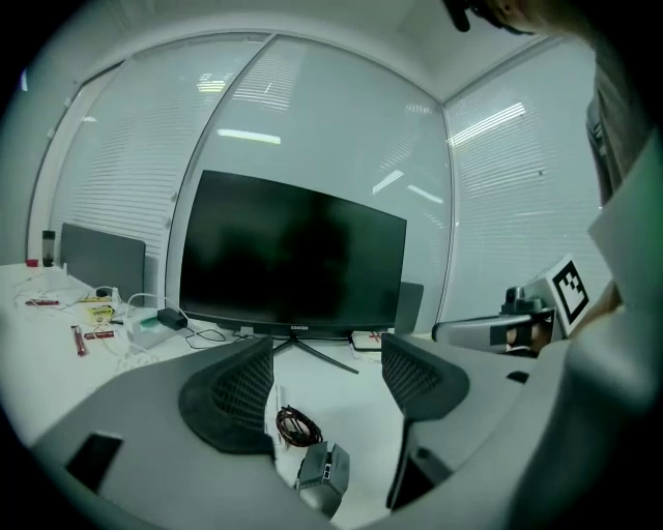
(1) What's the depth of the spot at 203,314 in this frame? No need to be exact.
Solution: 0.30 m
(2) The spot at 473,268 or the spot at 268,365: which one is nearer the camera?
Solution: the spot at 268,365
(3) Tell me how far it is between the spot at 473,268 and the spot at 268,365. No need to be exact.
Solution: 0.98 m
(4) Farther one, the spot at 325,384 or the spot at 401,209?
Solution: the spot at 401,209
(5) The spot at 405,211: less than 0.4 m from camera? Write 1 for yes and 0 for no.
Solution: 0
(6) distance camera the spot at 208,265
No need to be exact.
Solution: 0.31 m
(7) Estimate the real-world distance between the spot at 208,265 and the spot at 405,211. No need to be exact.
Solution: 0.76 m
